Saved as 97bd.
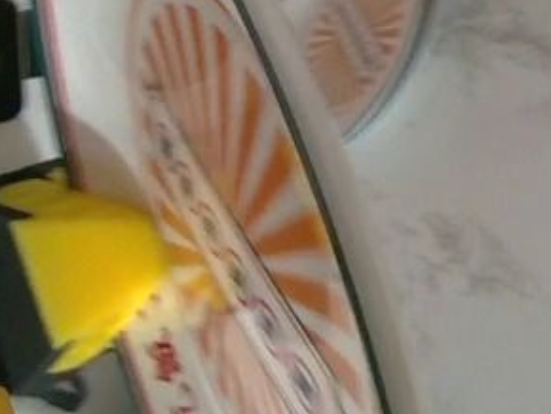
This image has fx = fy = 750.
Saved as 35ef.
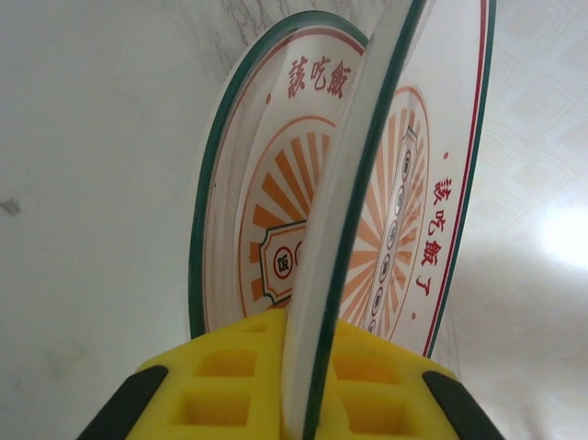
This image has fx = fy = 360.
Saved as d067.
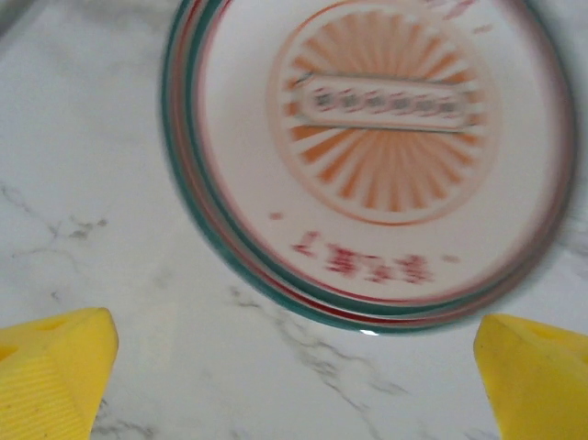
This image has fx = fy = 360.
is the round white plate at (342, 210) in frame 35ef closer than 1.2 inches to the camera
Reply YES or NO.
NO.
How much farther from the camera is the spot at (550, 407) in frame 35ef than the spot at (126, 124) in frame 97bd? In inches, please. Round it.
10 inches.
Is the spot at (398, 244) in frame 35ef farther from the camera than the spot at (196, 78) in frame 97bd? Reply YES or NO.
YES.
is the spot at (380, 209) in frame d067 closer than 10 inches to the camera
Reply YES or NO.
YES.
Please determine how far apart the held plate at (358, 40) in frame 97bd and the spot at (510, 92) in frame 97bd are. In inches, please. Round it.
Approx. 6 inches.
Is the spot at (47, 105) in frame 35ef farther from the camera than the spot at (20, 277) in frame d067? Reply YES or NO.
NO.
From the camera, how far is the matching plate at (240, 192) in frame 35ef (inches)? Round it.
Approx. 5 inches.
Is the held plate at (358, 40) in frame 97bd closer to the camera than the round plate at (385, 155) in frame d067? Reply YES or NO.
NO.
